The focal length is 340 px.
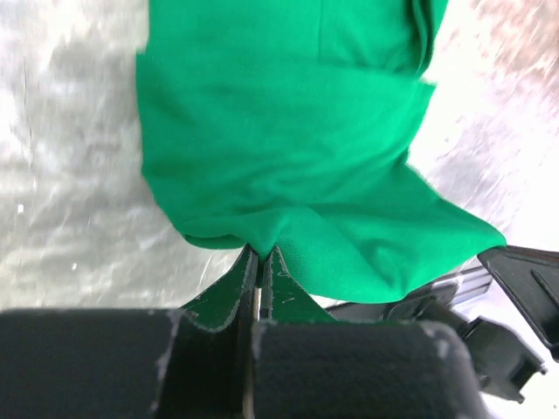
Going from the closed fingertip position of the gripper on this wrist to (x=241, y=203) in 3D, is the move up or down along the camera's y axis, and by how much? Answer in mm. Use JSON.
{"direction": "up", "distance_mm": 23}

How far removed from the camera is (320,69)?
22.8 cm

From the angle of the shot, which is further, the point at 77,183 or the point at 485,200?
the point at 485,200

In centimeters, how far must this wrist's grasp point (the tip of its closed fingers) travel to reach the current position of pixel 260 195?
9.5

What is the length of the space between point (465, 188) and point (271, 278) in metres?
0.437

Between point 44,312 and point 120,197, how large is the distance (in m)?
0.176

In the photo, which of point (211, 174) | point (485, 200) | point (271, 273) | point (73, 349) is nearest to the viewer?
point (73, 349)

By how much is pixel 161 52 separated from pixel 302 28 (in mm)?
89

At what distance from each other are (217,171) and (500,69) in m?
0.359

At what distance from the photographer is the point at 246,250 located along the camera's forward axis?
0.435ft

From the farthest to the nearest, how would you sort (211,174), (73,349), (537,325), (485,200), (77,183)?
(485,200) → (537,325) → (211,174) → (77,183) → (73,349)

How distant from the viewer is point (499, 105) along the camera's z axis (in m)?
0.416

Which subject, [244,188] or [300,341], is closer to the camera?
[300,341]

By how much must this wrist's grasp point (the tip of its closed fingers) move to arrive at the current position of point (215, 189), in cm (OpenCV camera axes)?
(-3.4, -3.2, 7.1)

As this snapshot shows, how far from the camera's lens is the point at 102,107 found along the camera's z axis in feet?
0.561

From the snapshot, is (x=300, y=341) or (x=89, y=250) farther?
(x=89, y=250)

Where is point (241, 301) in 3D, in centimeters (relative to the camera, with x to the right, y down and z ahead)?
(-0.9, 2.2, 8.5)

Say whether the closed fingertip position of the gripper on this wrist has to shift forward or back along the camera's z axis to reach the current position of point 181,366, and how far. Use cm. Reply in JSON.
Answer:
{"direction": "back", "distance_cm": 11.0}

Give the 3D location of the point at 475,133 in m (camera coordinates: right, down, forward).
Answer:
(0.239, -0.095, 0.410)

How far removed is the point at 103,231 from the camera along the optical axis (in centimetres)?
19.8

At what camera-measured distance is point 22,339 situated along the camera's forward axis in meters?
0.032

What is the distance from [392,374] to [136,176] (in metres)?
0.192

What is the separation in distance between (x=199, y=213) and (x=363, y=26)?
0.171m

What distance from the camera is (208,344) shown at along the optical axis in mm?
44

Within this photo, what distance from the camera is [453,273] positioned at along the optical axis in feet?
1.854

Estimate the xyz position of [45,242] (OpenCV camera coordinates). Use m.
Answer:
(-0.125, 0.016, 0.182)

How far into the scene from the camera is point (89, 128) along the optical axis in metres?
0.172
